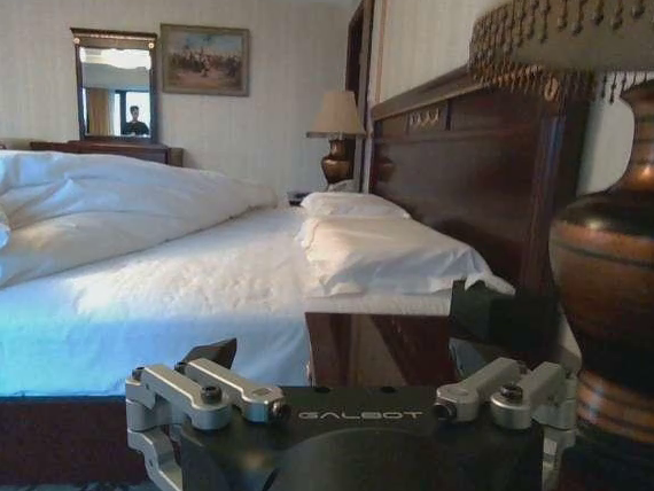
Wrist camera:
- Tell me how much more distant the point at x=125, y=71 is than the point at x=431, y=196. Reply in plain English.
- My estimate is 2.38 m.
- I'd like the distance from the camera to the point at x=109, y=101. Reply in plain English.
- 4.14 m from the camera.
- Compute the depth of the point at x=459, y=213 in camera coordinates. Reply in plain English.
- It's roughly 1.45 m from the lens.
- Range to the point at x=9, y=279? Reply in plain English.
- Looks like 0.99 m.
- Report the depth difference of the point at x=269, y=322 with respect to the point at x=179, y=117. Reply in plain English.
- Estimated -3.30 m.
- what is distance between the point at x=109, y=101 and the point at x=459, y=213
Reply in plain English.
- ~3.84 m
